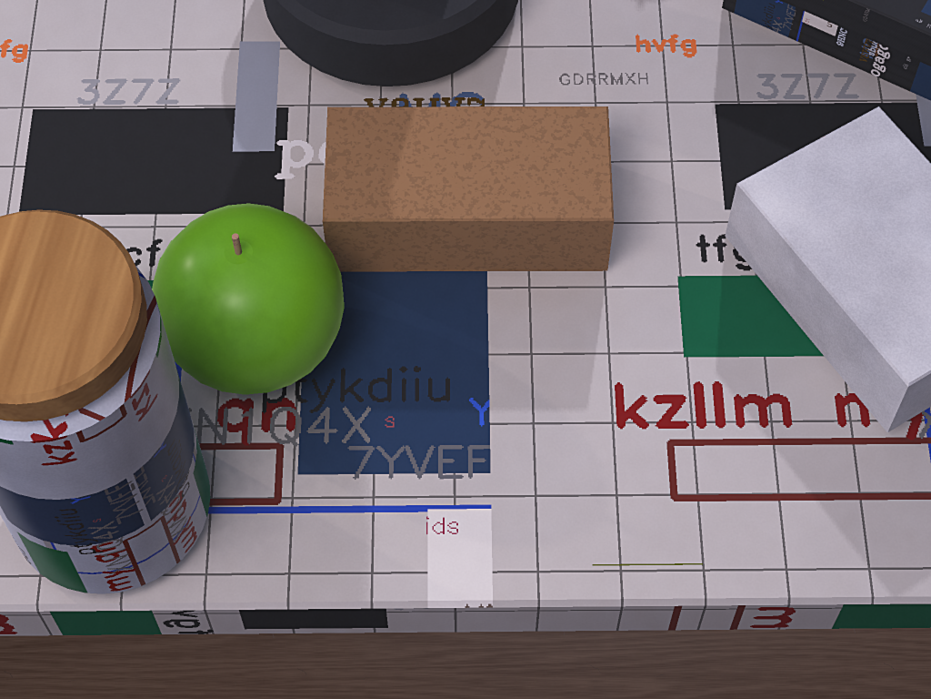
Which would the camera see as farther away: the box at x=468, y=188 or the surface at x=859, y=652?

surface at x=859, y=652

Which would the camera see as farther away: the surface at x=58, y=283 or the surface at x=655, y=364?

surface at x=655, y=364

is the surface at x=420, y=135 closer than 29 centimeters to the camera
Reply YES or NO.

NO.

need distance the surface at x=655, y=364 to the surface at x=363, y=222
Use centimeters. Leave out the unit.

12.3

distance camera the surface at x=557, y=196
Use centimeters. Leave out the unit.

67.8

